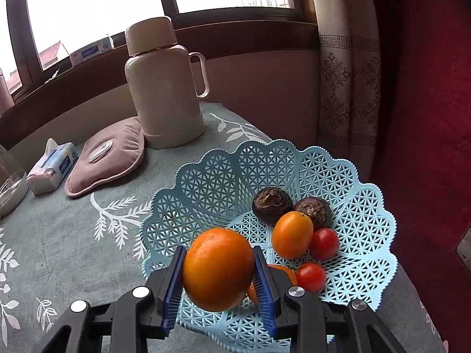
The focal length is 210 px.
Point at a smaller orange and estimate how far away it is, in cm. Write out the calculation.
Location: (292, 232)
Edge pixels: (281, 257), (302, 213)
Size in the image = sqrt((302 - 281)**2 + (257 - 213)**2) = 49 px
True size ~ 4.1 cm
Depth = focal length * true size / size in the image = 210 * 4.1 / 49 = 17.6 cm
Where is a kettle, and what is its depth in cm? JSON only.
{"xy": [158, 71], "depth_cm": 29.4}
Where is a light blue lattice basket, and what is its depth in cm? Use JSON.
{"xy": [212, 193], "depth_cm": 23.6}
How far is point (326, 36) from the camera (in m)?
0.51
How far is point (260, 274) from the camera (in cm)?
9.1
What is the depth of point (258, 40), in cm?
54.2
